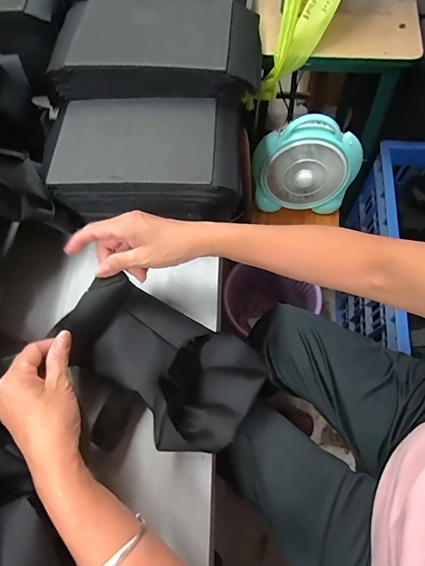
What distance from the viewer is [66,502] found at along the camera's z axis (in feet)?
0.901

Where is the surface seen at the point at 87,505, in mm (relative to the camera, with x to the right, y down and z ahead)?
(-105, 187, 279)

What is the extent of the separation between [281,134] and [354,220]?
1.546ft

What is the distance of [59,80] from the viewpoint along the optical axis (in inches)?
18.83

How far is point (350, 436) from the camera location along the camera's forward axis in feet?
1.693

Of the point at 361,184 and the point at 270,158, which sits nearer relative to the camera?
the point at 270,158

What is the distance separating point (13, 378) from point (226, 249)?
0.247 m

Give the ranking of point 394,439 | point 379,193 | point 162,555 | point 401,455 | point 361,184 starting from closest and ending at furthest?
point 162,555 → point 401,455 → point 394,439 → point 379,193 → point 361,184

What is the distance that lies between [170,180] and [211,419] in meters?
0.302

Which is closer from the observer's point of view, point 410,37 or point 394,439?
point 394,439

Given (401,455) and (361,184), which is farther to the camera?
(361,184)

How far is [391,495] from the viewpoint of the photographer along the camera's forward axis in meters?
0.381

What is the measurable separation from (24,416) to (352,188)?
3.444 feet

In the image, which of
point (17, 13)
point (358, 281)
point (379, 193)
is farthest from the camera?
point (379, 193)

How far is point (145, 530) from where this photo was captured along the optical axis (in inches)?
11.80

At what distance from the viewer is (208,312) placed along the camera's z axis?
1.539ft

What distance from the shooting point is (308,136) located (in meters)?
0.702

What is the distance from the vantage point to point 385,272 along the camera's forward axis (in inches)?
14.27

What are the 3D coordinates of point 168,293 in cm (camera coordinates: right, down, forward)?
(-6.5, 1.5, 48.8)

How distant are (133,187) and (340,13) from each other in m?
0.587

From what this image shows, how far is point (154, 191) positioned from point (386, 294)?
31.4 cm

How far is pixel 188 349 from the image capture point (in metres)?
0.374

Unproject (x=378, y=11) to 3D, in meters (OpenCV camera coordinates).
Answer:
(0.344, -0.566, 0.693)
